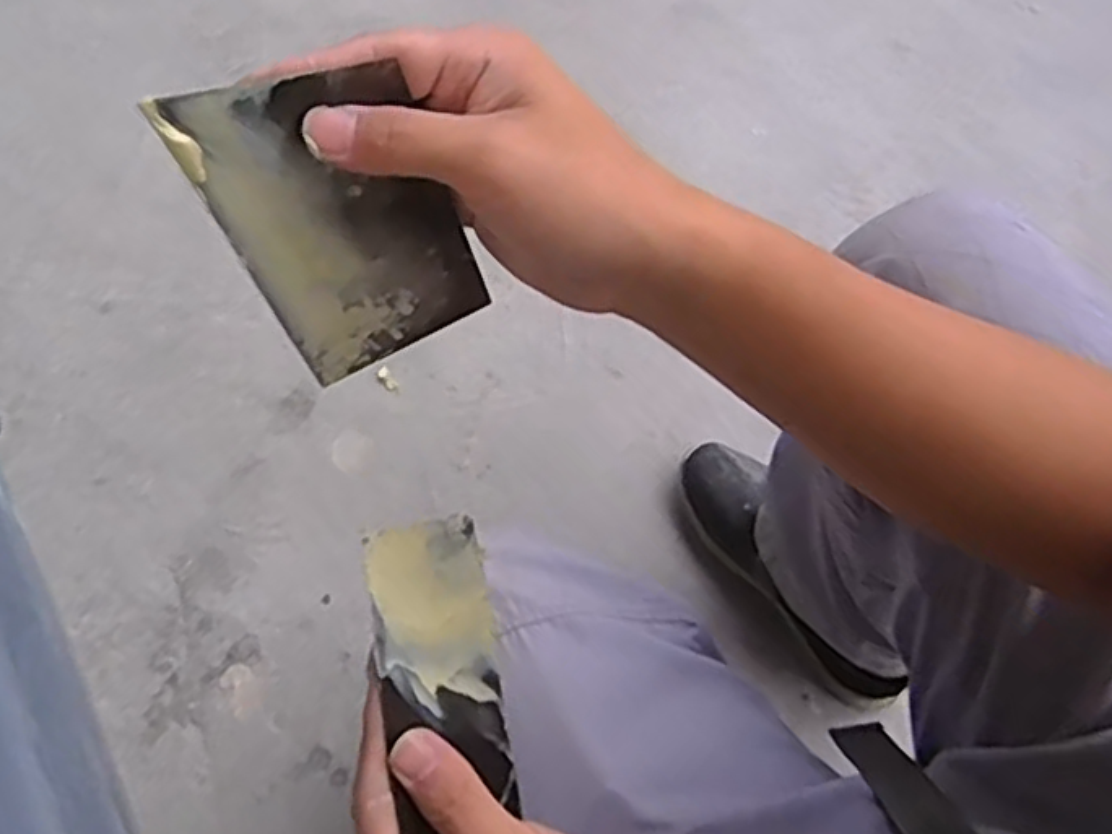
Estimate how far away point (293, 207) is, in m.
0.32
